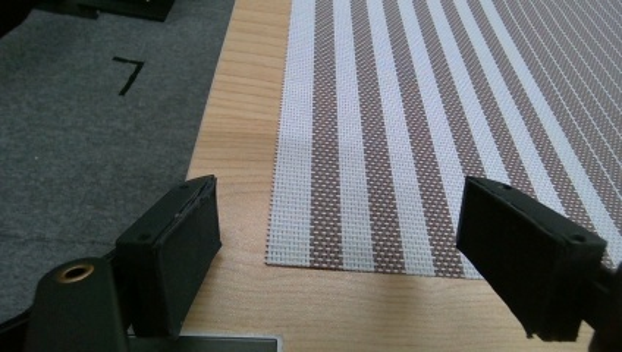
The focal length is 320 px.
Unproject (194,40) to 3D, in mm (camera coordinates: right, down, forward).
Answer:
(-420, -489, 1140)

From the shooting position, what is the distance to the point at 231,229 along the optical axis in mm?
110

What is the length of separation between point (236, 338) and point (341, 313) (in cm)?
3.2

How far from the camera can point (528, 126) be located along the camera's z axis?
0.166 m

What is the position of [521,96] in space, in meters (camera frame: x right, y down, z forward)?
(0.120, -0.046, 0.180)

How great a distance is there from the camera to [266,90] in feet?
0.488

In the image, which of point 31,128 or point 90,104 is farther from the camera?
point 90,104

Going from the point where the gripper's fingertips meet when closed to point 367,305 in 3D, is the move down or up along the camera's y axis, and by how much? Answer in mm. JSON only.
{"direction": "down", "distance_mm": 35}

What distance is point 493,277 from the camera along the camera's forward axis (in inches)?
3.18

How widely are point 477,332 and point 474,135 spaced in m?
0.091

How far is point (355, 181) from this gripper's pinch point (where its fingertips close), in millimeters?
18

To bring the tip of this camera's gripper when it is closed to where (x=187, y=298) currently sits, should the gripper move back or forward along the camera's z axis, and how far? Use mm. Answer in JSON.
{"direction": "back", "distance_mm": 41}

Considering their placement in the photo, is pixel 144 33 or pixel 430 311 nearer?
pixel 430 311

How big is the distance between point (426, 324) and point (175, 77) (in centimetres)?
110.4

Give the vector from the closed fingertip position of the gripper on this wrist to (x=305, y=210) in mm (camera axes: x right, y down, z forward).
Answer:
(-12, 5, 5)

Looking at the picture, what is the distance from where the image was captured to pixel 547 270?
0.209 feet

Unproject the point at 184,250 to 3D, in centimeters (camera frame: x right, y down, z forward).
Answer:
(-2.9, 1.7, 7.1)

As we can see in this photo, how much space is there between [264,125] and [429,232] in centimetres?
8.0

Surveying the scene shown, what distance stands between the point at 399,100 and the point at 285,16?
0.273 feet

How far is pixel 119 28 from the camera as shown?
43.49 inches

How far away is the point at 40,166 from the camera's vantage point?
0.784 m

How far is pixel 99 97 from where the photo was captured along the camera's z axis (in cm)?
93.1

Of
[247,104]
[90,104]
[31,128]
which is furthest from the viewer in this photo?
[90,104]

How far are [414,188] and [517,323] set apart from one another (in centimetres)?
5.8

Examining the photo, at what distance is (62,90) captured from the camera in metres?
0.920

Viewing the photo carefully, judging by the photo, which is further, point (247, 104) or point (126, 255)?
point (247, 104)

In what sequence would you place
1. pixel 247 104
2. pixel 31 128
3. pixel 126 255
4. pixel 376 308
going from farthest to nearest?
pixel 31 128
pixel 247 104
pixel 376 308
pixel 126 255
